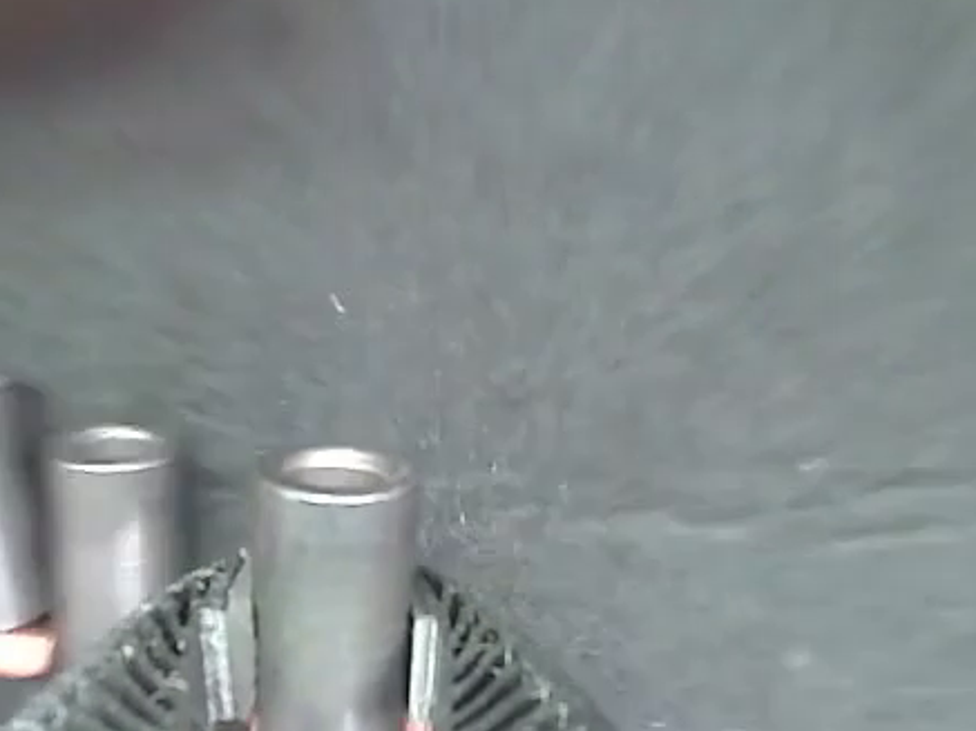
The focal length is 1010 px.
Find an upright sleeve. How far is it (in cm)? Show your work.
Pixel: (336, 542)
Edges: (255, 615), (407, 615)
Size in pixels = 407 - 255 = 152 px
Physical size: about 1.8 cm
Distance from the camera = focal length * physical size / size in pixels = 1010 * 1.8 / 152 = 12.0 cm
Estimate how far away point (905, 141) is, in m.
0.137
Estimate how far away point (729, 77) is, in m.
0.136
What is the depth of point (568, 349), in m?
0.149
